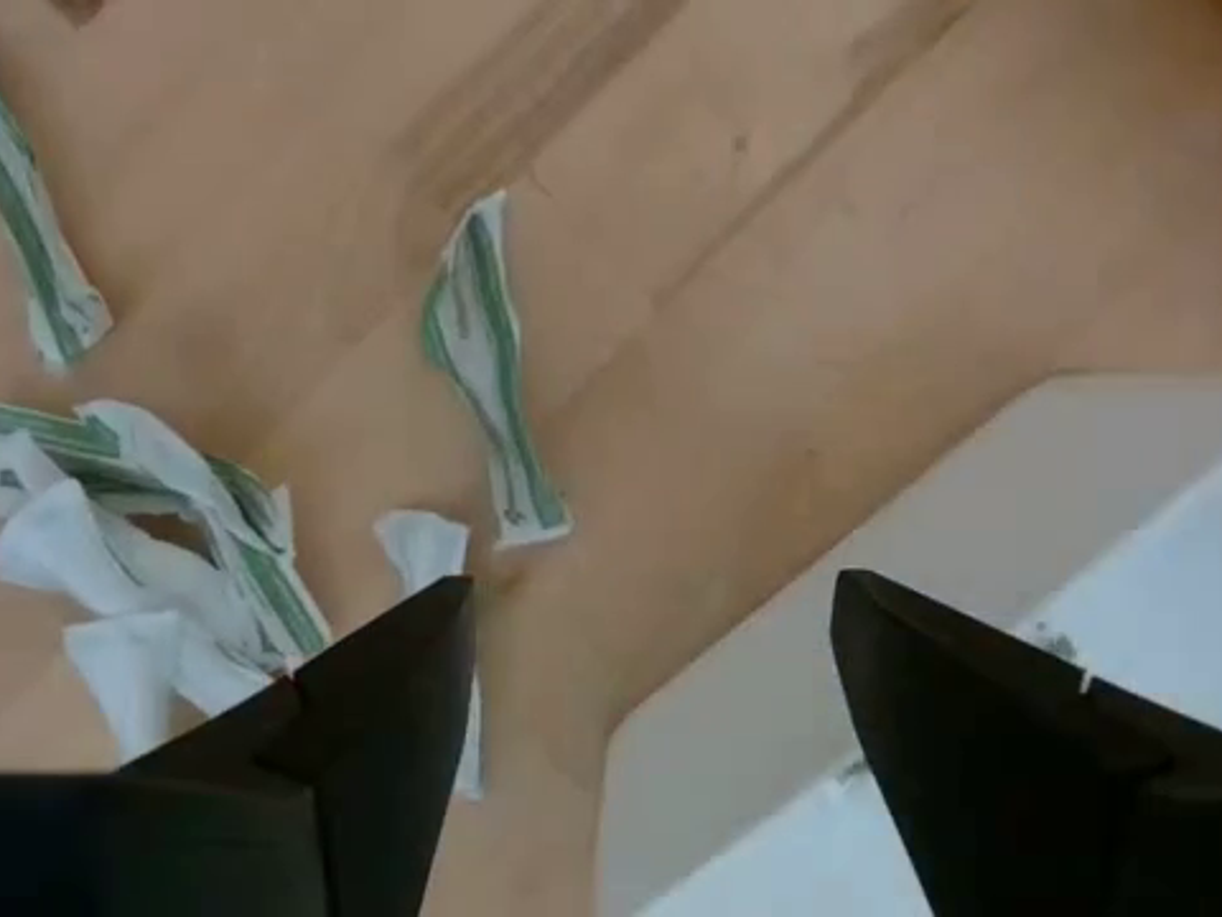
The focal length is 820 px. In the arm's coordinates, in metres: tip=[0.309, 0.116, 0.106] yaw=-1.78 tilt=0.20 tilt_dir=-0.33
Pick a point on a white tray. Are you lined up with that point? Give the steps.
White tray: pixel (1078, 587)
Going straight down, the gripper lands at: (605, 470)
Error right in the image ≈ 0.076 m
Error up in the image ≈ -0.007 m
Image right, in the arm's axes = (cos(yaw), sin(yaw)) = (cos(-1.78), sin(-1.78)) = (-0.208, -0.978)
Image up, in the arm's axes = (-sin(yaw), cos(yaw)) = (0.978, -0.208)
Move = error right · image right + error up · image up = 0.076 · (-0.208, -0.978) + (-0.007) · (0.978, -0.208) = (-0.023, -0.073) m
New position = tip + move = (0.309, 0.116) + (-0.023, -0.073) = (0.286, 0.043) m
Length of the move = √((-0.023)² + (-0.073)²) = 0.077 m
Lined up (within 0.02 m)? 0.077 ≥ 0.02, so no
